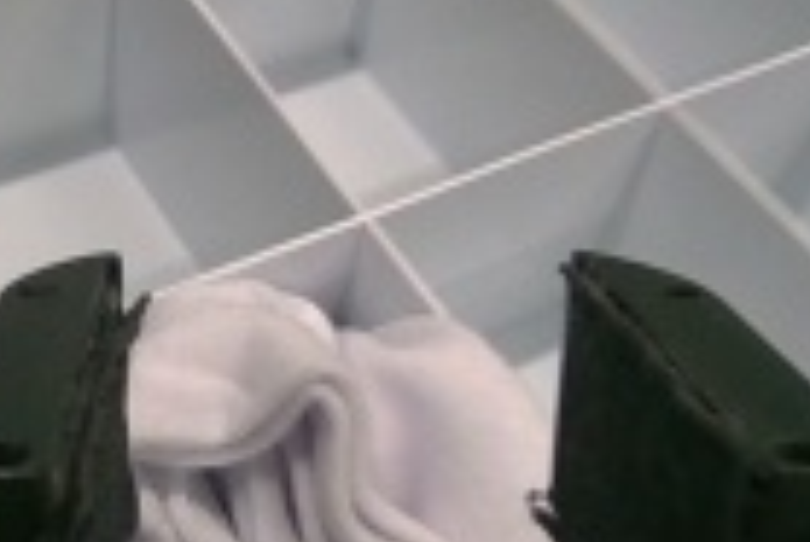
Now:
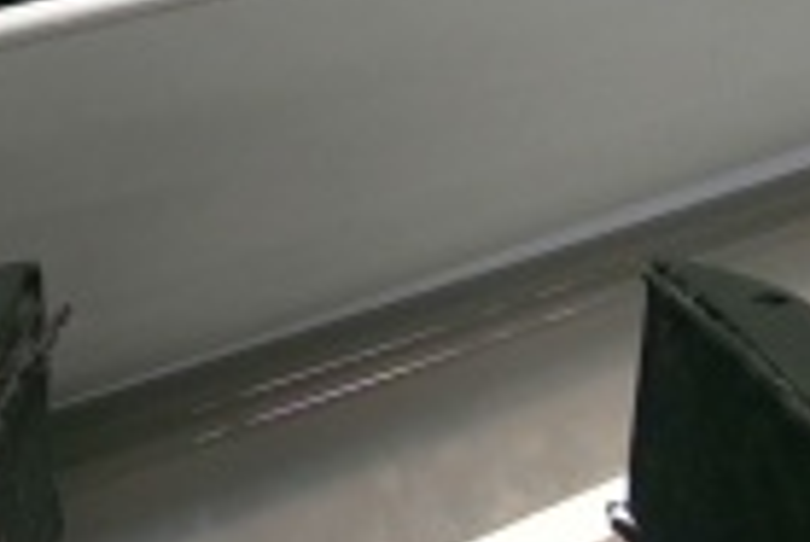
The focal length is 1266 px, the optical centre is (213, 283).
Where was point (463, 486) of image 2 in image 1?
out of view
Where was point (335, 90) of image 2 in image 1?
out of view
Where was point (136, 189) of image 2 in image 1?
out of view
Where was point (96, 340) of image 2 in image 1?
out of view
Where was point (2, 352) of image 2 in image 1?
on the gripper
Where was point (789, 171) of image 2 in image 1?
out of view
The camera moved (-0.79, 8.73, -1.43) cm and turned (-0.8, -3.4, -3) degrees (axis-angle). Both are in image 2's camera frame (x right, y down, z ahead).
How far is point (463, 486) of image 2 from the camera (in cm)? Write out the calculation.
In image 1: out of view, so can't triangulate
Estimated depth ≈ 17.0 cm
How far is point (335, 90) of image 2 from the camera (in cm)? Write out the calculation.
In image 1: out of view, so can't triangulate
Estimated depth ≈ 13.2 cm
